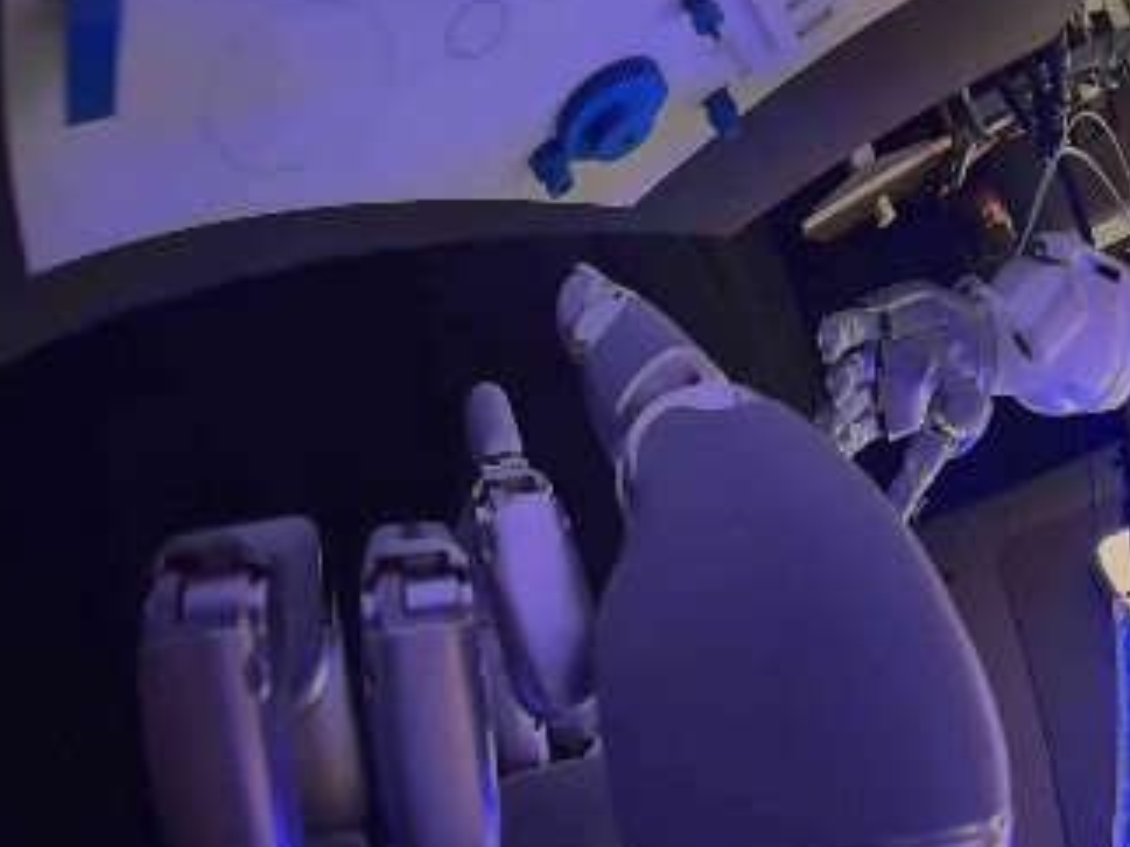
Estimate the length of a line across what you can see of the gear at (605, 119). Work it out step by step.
Real size ≈ 5.7 cm
Opposite edges: (569, 156), (655, 70)
Size in the image = √((655 − 569)² + (156 − 70)²) = 122 px
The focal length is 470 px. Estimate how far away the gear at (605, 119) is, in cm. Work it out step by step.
Depth = focal length × real size / size in the image = 470 × 5.7 / 122 = 22.0 cm
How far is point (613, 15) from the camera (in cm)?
16.2
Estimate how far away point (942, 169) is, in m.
1.314
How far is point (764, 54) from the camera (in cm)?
24.0
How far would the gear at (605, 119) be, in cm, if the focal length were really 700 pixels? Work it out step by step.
Depth = focal length × real size / size in the image = 700 × 5.7 / 122 = 32.7 cm
